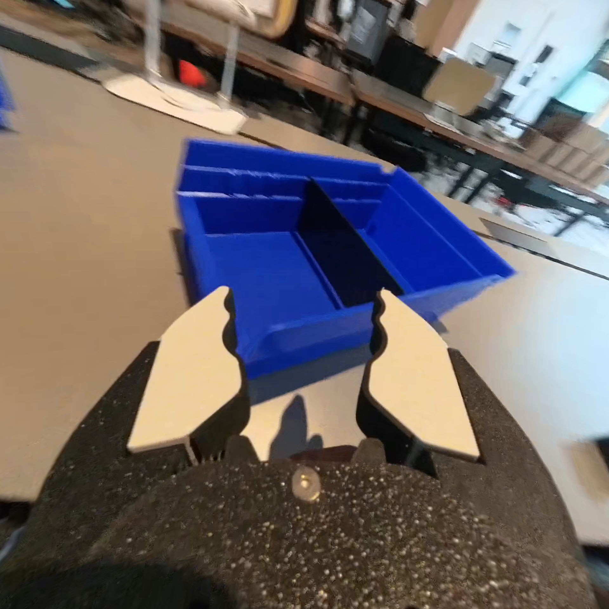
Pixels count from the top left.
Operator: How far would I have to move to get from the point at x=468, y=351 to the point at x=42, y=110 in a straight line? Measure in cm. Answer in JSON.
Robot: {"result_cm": 68.6}
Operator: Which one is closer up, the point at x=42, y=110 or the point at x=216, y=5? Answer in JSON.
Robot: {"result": "point at x=42, y=110"}
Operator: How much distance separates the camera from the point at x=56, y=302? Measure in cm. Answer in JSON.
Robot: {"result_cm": 20.7}
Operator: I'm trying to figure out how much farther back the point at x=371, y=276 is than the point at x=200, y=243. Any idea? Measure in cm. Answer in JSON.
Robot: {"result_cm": 3.6}
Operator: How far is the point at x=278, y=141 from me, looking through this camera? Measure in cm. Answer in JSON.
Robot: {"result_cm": 55.4}
